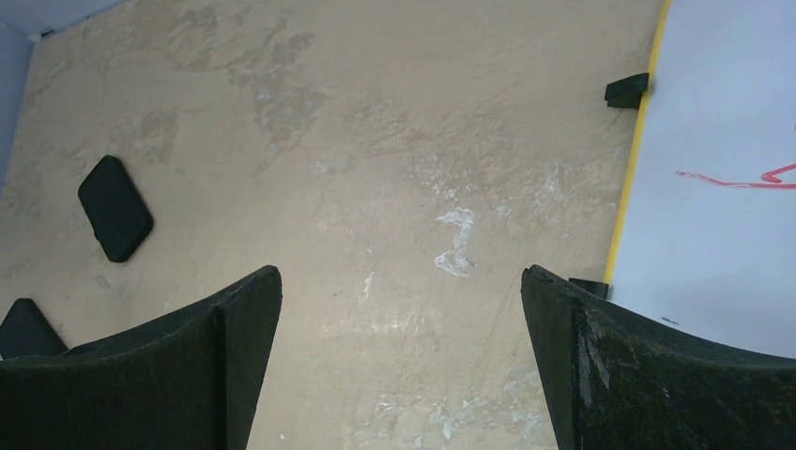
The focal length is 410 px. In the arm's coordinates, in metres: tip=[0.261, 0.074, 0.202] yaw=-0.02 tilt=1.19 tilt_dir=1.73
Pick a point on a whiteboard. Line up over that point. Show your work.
Whiteboard: at (723, 187)
Where the gripper would land: (503, 308)
Gap right in the image: about 0.134 m
Gap up in the image: about 0.054 m
Image right, in the arm's axes = (cos(yaw), sin(yaw)) = (cos(-0.02), sin(-0.02)) = (1.000, -0.020)
Image up, in the arm's axes = (-sin(yaw), cos(yaw)) = (0.020, 1.000)
Move = gap right * image right + gap up * image up = 0.134 * (1.000, -0.020) + 0.054 * (0.020, 1.000) = (0.135, 0.051) m
New position = tip + move = (0.261, 0.074) + (0.135, 0.051) = (0.396, 0.125) m
Distance to move = sqrt(0.135^2 + 0.051^2) = 0.144 m
Lined up already (within 0.02 m)? 0.144 >= 0.02, so no
